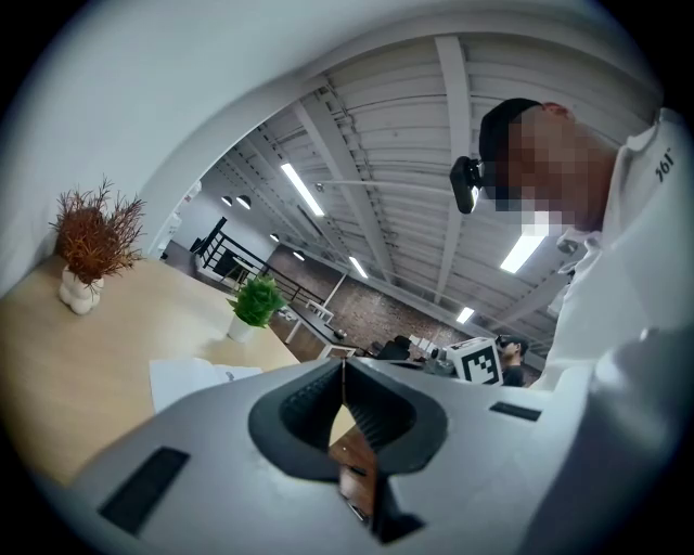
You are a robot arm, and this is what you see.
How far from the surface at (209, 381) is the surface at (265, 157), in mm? 3823
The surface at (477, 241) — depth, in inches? 80.6
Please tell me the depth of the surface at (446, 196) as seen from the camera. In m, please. 1.818
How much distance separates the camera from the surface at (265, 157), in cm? 268.4
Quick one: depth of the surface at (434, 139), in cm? 127.7
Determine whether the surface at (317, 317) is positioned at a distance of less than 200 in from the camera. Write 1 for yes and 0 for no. 1
